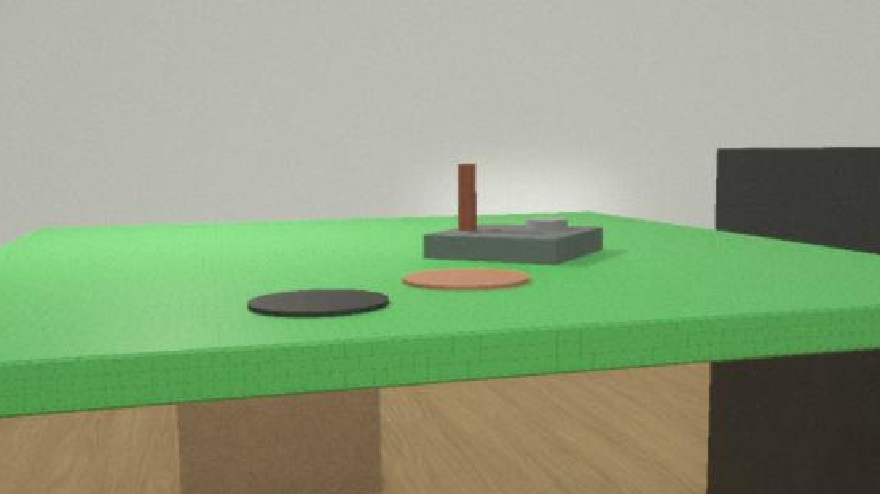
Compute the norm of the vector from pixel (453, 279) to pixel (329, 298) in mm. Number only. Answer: 124
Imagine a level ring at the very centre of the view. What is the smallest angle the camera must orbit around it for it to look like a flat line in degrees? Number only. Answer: 6
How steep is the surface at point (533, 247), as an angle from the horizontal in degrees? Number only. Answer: 90
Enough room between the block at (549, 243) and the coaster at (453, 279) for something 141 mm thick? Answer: no
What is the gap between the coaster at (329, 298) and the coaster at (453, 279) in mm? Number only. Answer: 49
